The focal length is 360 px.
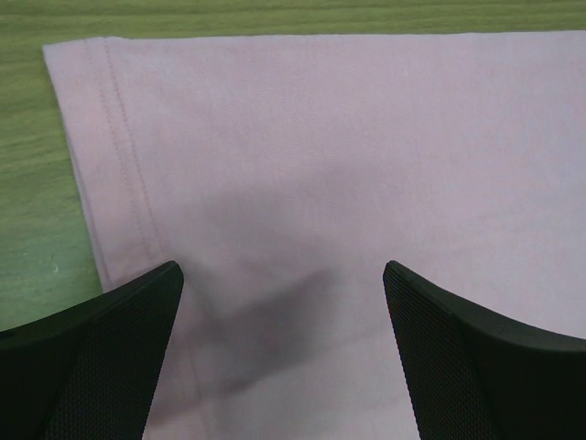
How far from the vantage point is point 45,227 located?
14.0 cm

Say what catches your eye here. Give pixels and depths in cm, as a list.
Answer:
- pink cloth (320, 147): 17.6 cm

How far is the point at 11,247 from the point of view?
13.6 cm

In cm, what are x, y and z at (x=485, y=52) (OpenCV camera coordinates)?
(11.3, -10.1, 21.0)

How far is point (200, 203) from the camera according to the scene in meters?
0.16

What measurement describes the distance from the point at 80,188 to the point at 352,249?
0.12 m

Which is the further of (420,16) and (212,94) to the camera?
(420,16)

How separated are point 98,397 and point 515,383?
9.2cm

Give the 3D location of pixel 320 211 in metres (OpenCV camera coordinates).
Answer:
(0.012, -0.006, 0.174)

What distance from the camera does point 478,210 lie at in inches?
7.95

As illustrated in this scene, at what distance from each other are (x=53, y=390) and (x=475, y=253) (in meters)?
0.20

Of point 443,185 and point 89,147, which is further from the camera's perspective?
point 443,185

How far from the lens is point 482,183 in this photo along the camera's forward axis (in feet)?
0.67

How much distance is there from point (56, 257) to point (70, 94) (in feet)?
0.22

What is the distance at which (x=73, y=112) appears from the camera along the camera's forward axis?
0.14m

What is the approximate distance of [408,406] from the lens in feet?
0.60

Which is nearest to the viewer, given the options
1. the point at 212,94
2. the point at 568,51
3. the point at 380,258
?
the point at 212,94

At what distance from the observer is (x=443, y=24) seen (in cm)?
20.2
